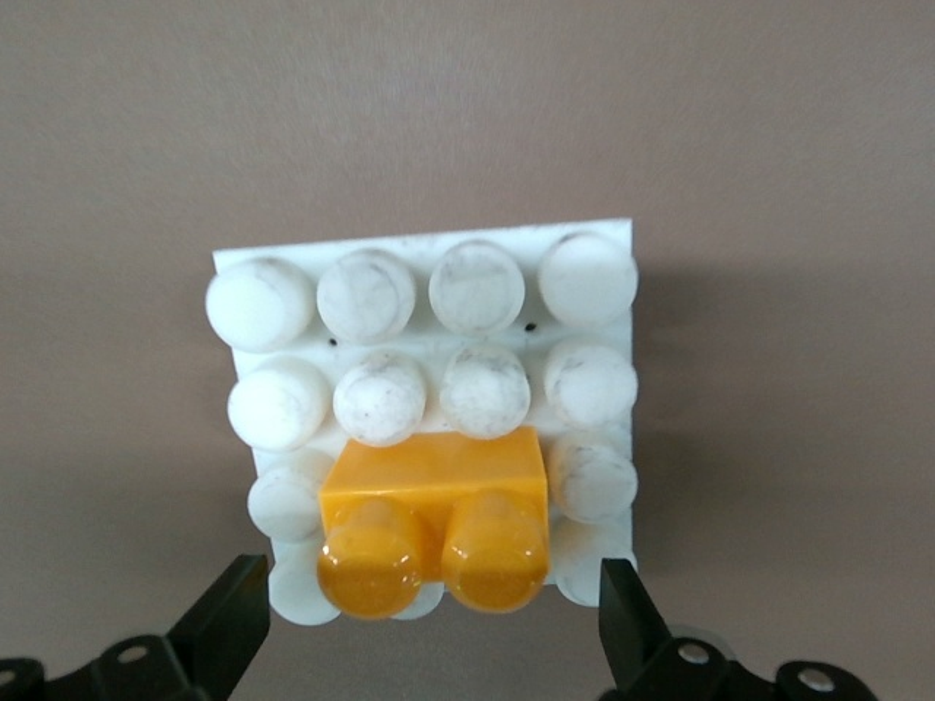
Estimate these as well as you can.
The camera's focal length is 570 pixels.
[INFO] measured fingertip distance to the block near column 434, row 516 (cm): 2
